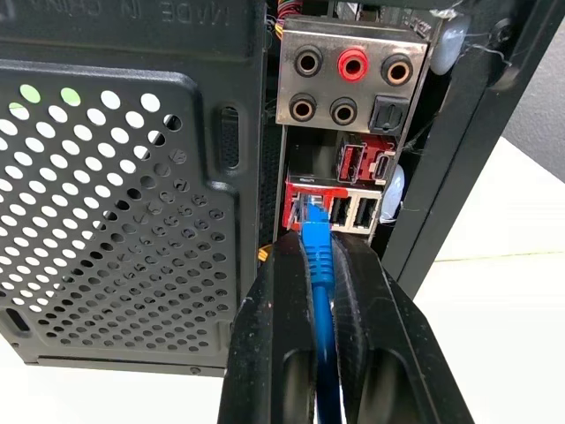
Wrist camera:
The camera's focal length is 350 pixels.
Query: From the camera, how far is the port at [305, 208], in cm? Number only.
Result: 11.1
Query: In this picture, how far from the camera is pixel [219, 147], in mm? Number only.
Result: 102
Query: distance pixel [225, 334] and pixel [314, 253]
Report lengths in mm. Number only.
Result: 91
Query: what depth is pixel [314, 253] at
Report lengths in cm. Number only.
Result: 9.4
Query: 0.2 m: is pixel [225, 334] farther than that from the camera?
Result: no
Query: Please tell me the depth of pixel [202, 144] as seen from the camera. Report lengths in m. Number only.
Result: 0.100
